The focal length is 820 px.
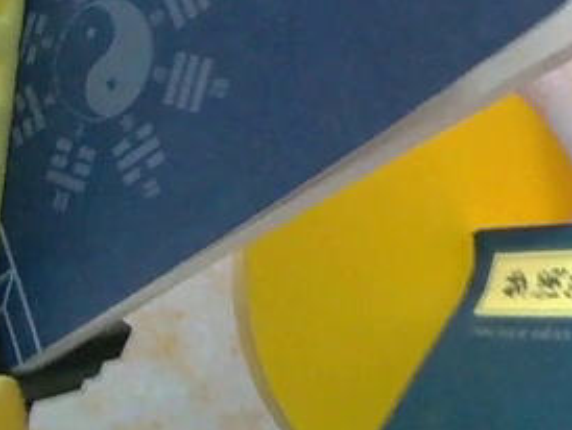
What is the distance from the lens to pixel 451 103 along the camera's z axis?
126 millimetres

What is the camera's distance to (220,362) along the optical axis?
0.783 meters

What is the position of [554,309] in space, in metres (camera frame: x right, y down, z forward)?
(0.105, 0.038, 0.315)

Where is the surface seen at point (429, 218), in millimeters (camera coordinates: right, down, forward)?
(65, 1, 367)

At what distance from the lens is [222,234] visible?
0.146 m

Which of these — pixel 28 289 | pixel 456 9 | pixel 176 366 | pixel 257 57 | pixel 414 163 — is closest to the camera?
pixel 456 9

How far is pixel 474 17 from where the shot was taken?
11.9cm

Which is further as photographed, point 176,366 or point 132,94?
point 176,366

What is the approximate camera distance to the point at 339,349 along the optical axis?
340mm

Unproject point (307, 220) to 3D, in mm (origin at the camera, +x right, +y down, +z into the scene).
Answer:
(10, 2, 341)

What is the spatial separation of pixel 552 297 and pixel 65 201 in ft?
0.714

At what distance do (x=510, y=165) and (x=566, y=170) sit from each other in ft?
0.129

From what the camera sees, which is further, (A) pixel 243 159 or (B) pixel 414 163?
(B) pixel 414 163

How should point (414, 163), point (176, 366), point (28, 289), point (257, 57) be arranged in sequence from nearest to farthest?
point (257, 57), point (28, 289), point (414, 163), point (176, 366)

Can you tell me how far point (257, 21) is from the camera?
0.143 metres

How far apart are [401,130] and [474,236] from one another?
10.11 inches

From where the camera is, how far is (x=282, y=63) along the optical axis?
0.140 m

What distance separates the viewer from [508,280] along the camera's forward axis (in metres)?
0.350

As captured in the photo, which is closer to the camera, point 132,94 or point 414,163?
point 132,94

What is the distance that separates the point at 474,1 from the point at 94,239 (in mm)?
84

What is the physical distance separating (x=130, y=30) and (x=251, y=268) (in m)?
0.181

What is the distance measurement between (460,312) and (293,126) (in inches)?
9.61

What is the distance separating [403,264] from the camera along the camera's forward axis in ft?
1.178
